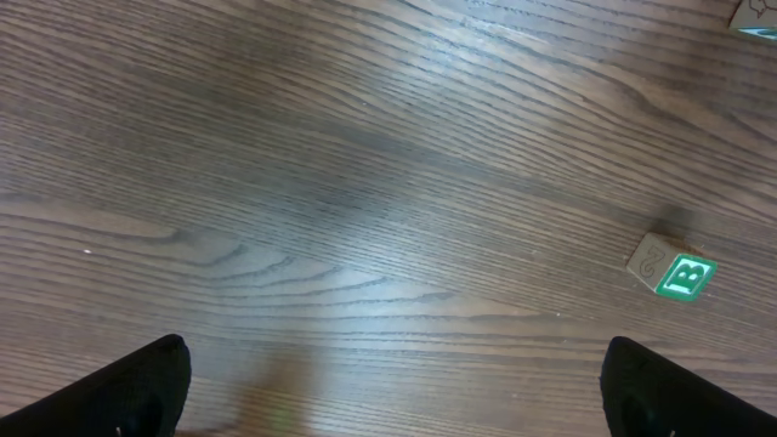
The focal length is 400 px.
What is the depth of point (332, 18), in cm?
19.9
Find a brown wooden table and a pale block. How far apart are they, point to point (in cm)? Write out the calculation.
Brown wooden table: pixel (366, 182), depth ≈ 23.6 cm
Pale block: pixel (670, 267), depth ≈ 23.7 cm
Gap in the image plane ≈ 19.2 cm
Depth gap = 23.7 − 23.6 = 0.1 cm
Distance = √(gap in the image plane² + depth gap²) = √(19.2² + 0.1²) = 19.2 cm
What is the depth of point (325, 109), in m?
0.217
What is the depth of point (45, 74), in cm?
20.2
